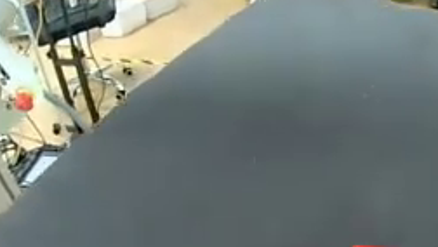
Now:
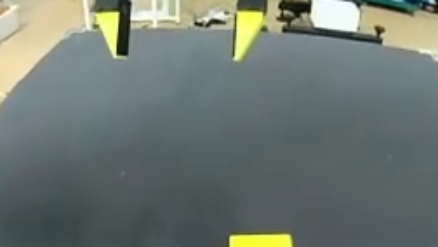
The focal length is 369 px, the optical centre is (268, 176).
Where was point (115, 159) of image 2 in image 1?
[360, 81]
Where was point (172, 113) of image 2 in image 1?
[405, 59]
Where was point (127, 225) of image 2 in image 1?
[386, 130]
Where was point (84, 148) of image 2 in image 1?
[325, 69]
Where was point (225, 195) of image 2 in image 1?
out of view
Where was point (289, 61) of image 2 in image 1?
out of view
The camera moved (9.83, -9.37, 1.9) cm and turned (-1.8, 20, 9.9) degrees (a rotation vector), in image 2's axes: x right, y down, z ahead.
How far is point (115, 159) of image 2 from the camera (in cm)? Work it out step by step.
Same point in image 1: (360, 81)
Lens distortion: too large to triangulate
Estimated depth ≈ 33.9 cm
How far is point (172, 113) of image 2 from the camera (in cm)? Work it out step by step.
Same point in image 1: (405, 59)
Lens distortion: too large to triangulate
Estimated depth ≈ 40.1 cm
